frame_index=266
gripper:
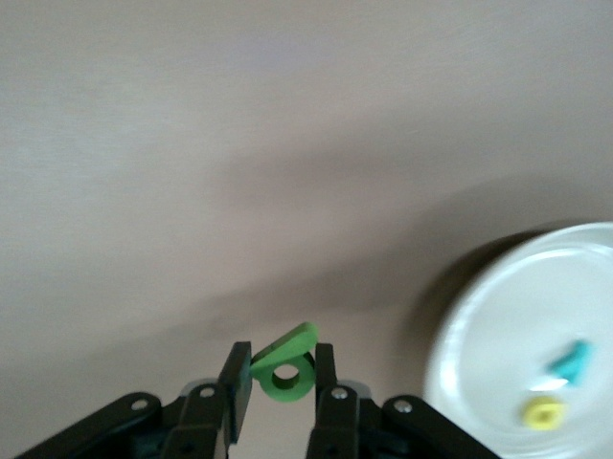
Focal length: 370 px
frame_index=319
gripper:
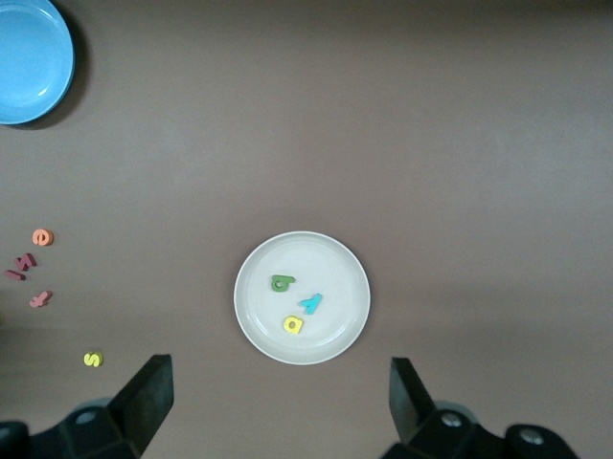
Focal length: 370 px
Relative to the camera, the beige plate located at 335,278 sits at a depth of 55.4 cm.
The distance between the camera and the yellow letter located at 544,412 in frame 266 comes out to 26.6 cm.
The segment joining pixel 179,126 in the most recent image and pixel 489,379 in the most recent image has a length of 60.6 cm.
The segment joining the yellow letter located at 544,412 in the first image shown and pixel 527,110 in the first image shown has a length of 21.3 cm.
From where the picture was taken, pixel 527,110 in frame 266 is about 22.4 cm away.
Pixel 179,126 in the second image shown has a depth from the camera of 55.1 cm.
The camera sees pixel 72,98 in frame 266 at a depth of 19.5 cm.
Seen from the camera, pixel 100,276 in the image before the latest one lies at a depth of 21.8 cm.
